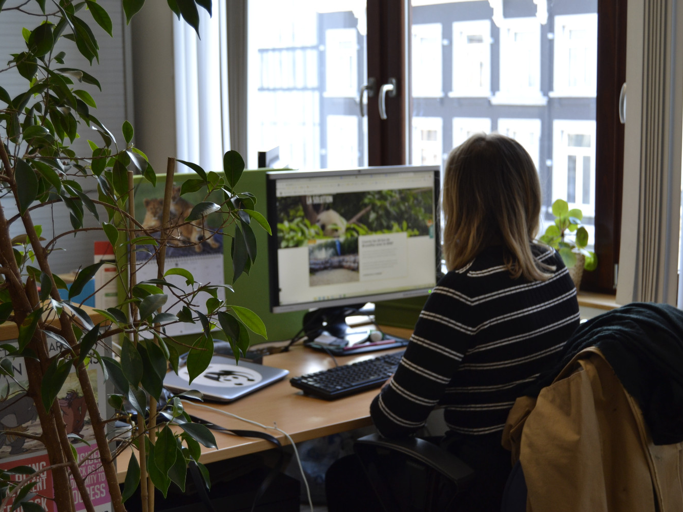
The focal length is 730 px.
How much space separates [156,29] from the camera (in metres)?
3.54

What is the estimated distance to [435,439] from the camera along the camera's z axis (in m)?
1.73

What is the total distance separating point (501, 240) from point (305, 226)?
1.99 feet

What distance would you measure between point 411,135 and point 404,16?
47cm

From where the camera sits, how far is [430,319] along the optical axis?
5.03 feet

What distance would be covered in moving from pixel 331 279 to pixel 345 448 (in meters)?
0.72

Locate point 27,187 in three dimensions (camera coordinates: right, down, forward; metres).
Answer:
(-0.26, -0.06, 0.61)

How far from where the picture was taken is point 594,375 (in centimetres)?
123

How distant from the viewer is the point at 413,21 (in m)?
2.92

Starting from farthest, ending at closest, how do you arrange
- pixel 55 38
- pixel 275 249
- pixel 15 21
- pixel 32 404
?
pixel 15 21
pixel 275 249
pixel 32 404
pixel 55 38

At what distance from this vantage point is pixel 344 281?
83.4 inches

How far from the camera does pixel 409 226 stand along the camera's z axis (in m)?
2.17

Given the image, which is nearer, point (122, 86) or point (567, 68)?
point (567, 68)

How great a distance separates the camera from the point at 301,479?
2.42m

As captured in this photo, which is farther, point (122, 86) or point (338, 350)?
point (122, 86)

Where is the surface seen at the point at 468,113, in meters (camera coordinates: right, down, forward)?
(0.48, -0.54, 2.76)

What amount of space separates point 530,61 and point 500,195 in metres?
1.06

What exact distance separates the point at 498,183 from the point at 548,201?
917mm

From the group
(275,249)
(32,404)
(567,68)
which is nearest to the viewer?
(32,404)

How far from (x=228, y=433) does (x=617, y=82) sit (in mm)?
1601

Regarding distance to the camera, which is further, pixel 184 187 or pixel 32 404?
pixel 32 404

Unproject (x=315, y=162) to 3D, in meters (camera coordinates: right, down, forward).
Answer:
(-0.12, -0.44, 3.42)

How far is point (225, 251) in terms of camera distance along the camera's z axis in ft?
6.52
